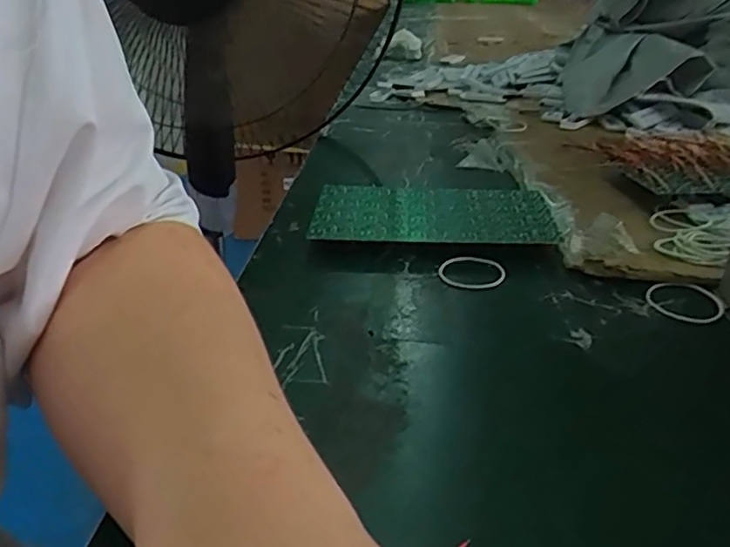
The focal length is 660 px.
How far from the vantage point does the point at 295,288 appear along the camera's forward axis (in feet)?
1.412

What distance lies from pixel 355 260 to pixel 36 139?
25.1 cm

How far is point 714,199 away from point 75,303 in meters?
0.465

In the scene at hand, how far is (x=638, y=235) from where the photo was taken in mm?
472

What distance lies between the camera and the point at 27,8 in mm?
225

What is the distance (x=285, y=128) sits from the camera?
1889mm

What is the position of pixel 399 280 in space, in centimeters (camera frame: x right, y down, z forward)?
(2.3, 0.5, 44.2)

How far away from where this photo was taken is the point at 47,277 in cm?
27.0

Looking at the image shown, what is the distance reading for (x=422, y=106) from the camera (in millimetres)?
840

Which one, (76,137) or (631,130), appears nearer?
(76,137)

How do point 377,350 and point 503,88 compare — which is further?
point 503,88

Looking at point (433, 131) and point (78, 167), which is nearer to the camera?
point (78, 167)

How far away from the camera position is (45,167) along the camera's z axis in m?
0.237

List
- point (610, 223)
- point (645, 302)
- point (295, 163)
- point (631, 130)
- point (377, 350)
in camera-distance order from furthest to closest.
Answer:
point (295, 163)
point (631, 130)
point (610, 223)
point (645, 302)
point (377, 350)

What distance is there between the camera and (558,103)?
80.5 centimetres

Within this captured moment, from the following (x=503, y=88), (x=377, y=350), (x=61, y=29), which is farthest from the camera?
(x=503, y=88)

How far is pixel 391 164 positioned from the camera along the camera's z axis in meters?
0.655

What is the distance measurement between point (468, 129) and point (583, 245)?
331mm

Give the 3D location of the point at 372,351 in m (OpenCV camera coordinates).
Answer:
(0.004, 0.043, 0.363)

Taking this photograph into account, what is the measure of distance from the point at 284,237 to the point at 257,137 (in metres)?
1.506

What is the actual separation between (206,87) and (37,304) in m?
0.595

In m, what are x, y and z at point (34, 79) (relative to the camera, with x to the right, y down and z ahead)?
(-0.114, -0.067, 0.226)

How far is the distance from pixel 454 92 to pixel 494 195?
0.390m
